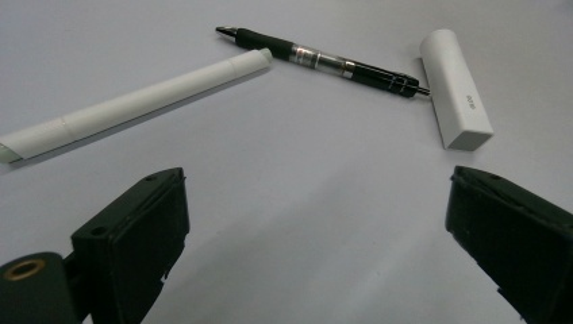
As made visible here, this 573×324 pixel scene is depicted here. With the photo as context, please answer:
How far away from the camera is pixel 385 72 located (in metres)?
0.189

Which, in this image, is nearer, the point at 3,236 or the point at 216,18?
the point at 3,236

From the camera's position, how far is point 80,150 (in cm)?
14.4

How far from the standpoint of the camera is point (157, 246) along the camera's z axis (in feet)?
0.248

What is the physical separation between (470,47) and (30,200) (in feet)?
1.005

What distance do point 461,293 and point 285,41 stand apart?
0.567ft

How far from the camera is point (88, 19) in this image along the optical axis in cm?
19.9

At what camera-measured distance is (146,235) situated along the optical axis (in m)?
0.071

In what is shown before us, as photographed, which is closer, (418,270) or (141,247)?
(141,247)

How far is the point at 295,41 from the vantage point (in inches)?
8.41

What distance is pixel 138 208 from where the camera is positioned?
70 millimetres

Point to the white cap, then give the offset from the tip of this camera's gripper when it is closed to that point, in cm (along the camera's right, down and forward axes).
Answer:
(454, 88), offset (9.1, -5.2, 6.1)

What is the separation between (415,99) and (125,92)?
18.1 cm

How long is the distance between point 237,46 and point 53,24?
120 millimetres

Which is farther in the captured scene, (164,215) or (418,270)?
(418,270)

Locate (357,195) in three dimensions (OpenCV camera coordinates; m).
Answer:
(0.036, 0.017, 0.150)

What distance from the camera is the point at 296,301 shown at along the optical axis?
0.120 m

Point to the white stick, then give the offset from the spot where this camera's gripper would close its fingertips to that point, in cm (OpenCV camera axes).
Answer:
[135, 104], offset (-8.8, -3.8, 3.9)

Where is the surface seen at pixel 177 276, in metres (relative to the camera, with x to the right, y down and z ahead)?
(-0.045, 0.047, 0.120)
